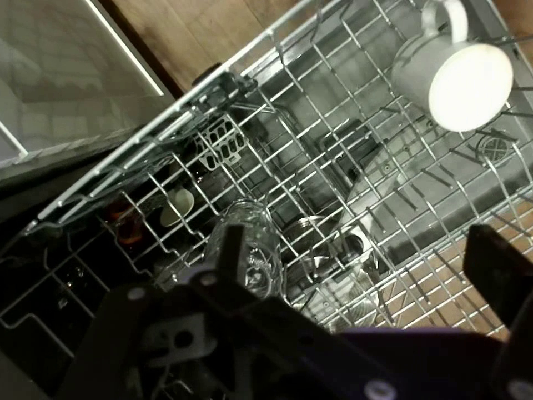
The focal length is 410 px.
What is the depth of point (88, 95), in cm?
57.8
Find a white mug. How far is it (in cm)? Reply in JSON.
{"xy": [453, 71], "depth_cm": 36.7}
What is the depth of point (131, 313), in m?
0.099
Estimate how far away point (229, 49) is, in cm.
104.0
